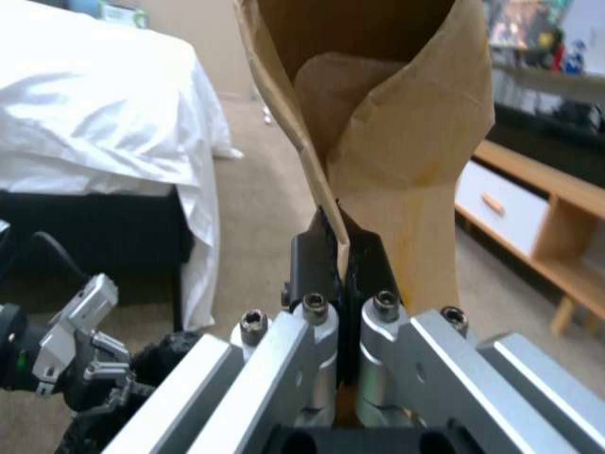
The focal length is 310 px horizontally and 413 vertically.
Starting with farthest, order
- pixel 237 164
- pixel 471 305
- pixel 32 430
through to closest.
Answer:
pixel 237 164 > pixel 471 305 > pixel 32 430

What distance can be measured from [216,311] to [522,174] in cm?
130.7

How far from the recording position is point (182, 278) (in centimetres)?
84.7

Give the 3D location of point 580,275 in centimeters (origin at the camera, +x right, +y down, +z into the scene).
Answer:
(108.2, 14.9, 119.6)

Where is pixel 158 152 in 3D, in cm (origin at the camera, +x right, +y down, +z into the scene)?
(-32.5, -12.2, 68.8)

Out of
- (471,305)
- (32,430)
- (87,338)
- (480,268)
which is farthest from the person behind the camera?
(480,268)

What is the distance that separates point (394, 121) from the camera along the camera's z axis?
13.1 centimetres

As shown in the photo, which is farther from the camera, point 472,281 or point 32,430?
point 472,281

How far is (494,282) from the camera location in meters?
1.39

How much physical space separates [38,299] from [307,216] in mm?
1109

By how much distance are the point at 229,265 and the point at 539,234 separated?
1.23m

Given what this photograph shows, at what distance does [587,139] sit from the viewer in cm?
134.6

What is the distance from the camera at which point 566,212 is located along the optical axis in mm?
1200

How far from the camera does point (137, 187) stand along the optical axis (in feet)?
2.37

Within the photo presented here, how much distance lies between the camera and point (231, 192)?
1709mm

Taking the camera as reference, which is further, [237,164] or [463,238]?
[237,164]

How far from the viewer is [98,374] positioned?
1.053 ft

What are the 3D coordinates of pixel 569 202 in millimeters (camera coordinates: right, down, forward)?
(1030, -66, 1184)

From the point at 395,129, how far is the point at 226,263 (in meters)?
1.12

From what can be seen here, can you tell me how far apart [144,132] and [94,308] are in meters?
0.43

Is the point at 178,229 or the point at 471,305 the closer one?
the point at 178,229

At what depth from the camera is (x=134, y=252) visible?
77.3cm

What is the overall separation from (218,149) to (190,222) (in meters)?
1.43
